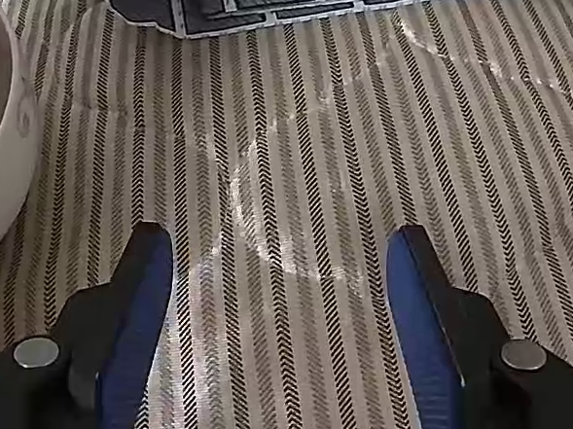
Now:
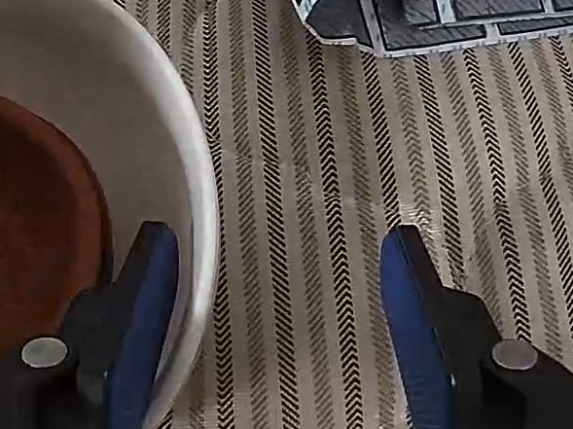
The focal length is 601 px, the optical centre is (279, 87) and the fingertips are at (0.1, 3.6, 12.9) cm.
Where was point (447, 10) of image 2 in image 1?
[230, 2]
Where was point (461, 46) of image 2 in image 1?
[245, 28]
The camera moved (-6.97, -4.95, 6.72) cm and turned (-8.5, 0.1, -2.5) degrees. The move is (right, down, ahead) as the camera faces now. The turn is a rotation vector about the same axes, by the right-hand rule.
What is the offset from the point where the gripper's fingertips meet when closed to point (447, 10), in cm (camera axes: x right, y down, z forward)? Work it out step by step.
In image 1: (230, 2)
Lens distortion: small
Corrected for the turn = (230, 2) rotated by (8.5, -0.1, 2.5) degrees = (233, -94)
Parallax in x = 233 − 447 = -214 px
Pixels from centre = 233 − 279 = -46 px
Depth = (focal length × move right − pixels from centre × move ahead) ÷ parallax = (601 × (-6.97) − (-46) × 6.72) ÷ (-214) = (-4188.97 − (-309.12)) ÷ (-214) = -3879.85 ÷ (-214) = 18.1 cm
Right of the camera ≈ 5.2 cm
Down from the camera ≈ -2.4 cm
From the fingertips = (right, down, depth) − fingertips = (5.2, -2.4, 18.1) − (0.1, 3.6, 12.9) = (5.1, -6.0, 5.2) cm
Between the fingers? no
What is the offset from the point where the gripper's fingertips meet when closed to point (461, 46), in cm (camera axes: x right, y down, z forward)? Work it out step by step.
In image 1: (245, 28)
Lens distortion: small
Corrected for the turn = (245, 28) rotated by (8.5, -0.1, 2.5) degrees = (248, -66)
Parallax in x = 248 − 461 = -213 px
Pixels from centre = 248 − 279 = -31 px
Depth = (focal length × move right − pixels from centre × move ahead) ÷ parallax = (601 × (-6.97) − (-31) × 6.72) ÷ (-213) = (-4188.97 − (-208.32)) ÷ (-213) = -3980.65 ÷ (-213) = 18.7 cm
Right of the camera ≈ 5.9 cm
Down from the camera ≈ -1.3 cm
From the fingertips = (right, down, depth) − fingertips = (5.9, -1.3, 18.7) − (0.1, 3.6, 12.9) = (5.8, -4.9, 5.8) cm
Between the fingers? no
